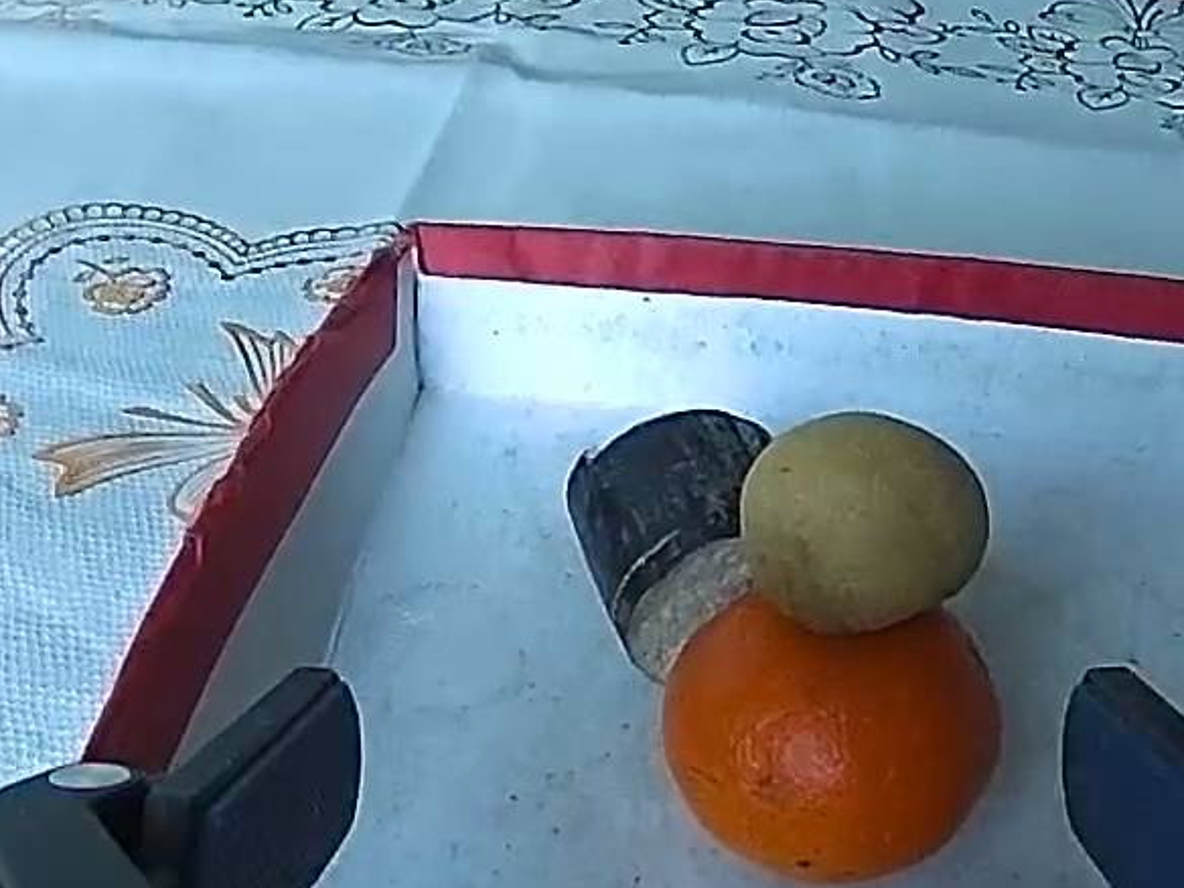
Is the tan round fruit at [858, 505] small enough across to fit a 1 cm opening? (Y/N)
N

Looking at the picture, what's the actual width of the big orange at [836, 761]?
4.3 cm

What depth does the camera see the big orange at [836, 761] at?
17.9 cm

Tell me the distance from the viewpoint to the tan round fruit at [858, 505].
17.9 cm

